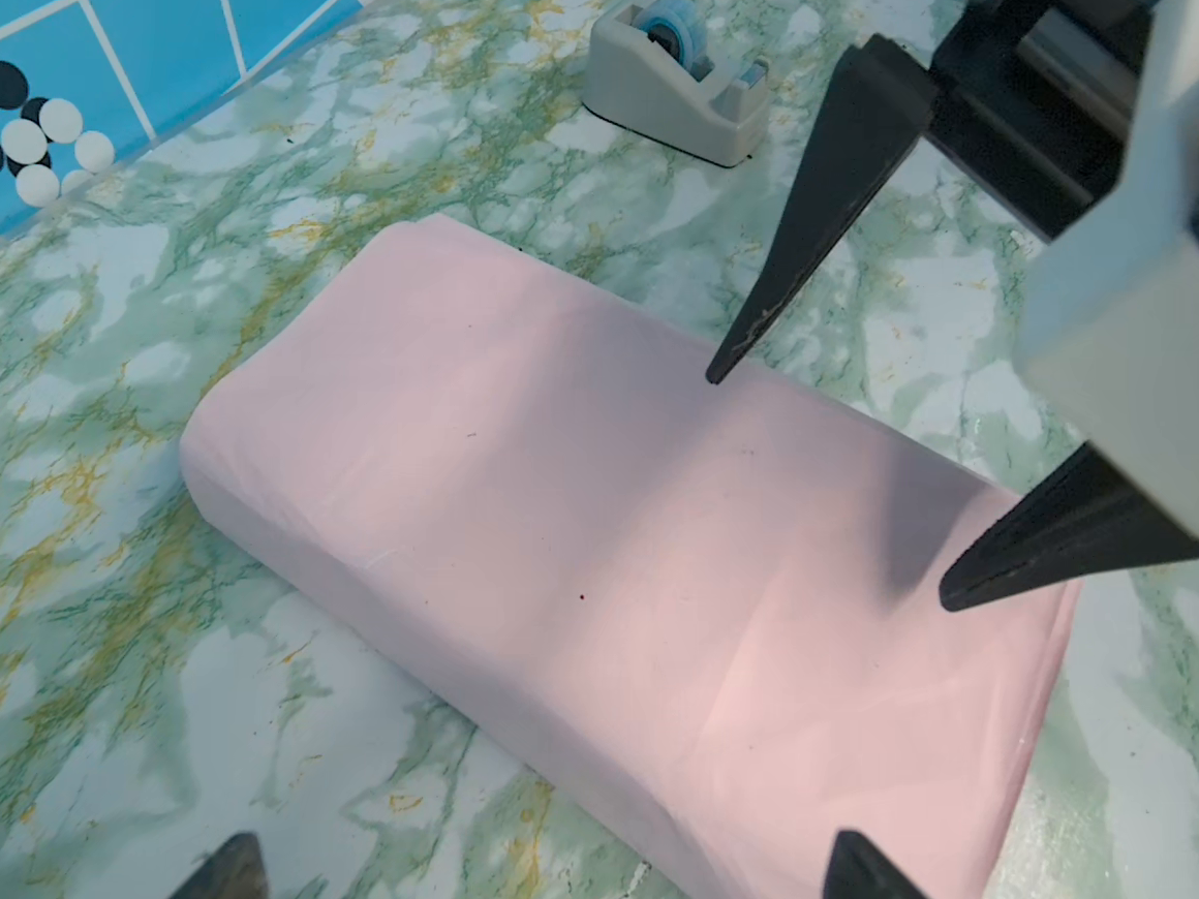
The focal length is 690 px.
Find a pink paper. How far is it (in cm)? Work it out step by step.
Position in the image: (646, 558)
Opposite edges: (329, 286), (1007, 823)
Apparent size = √((1007 - 329)² + (823 - 286)²) = 865 px
Actual size ≈ 27.4 cm
Distance = focal length · actual size / apparent size = 690 · 27.4 / 865 = 21.9 cm
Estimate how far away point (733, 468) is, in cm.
23.3
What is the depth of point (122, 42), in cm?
45.2
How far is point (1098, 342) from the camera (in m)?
0.077
